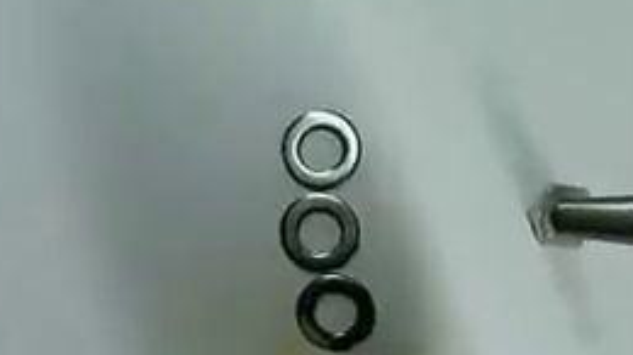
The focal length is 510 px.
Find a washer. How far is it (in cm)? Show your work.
Position in the image: (322, 120)
Endpoints: (321, 110), (321, 188)
Size in the image = 188 - 110 = 78 px
Actual size ~ 2.0 cm
Depth = focal length * actual size / size in the image = 510 * 2.0 / 78 = 13.1 cm
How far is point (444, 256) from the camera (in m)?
0.127
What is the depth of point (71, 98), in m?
0.131
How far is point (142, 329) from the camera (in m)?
0.126
